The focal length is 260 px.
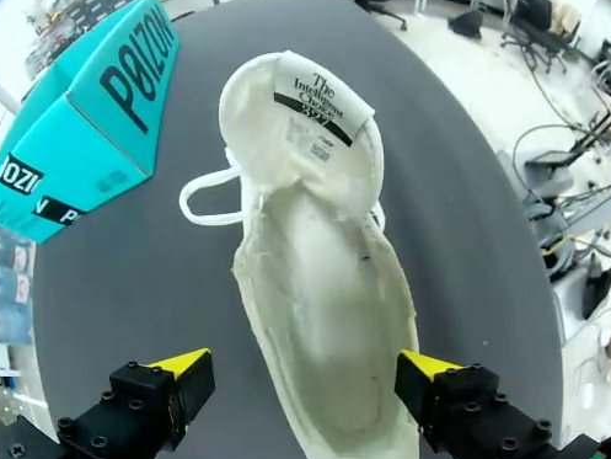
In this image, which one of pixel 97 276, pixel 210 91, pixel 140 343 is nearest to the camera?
pixel 140 343

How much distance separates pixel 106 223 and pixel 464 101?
1.794 m

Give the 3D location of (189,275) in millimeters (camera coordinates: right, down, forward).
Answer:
(-107, 40, 221)

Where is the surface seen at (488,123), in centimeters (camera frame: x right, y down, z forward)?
(110.1, -67.7, 119.7)

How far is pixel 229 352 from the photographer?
0.193m

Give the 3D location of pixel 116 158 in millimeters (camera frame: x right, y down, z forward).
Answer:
(-198, -81, 214)

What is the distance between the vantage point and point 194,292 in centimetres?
21.4

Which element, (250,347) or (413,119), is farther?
(413,119)

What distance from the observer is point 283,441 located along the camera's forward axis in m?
0.161

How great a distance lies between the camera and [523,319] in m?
0.175

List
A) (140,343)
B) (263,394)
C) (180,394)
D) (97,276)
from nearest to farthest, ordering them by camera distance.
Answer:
(180,394), (263,394), (140,343), (97,276)

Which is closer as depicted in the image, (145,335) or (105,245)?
(145,335)

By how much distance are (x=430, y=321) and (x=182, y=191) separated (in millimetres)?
266

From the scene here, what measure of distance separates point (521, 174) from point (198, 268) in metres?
1.023

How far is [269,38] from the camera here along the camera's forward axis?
1.173 ft

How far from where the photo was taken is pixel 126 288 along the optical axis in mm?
222

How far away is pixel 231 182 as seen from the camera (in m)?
0.251

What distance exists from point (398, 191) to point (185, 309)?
22.5cm

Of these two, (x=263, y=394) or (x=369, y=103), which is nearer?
(x=263, y=394)

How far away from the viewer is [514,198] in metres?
0.220

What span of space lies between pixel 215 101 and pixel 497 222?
0.363 metres

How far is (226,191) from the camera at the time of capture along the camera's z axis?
9.76 inches

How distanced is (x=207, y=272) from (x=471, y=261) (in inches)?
9.50
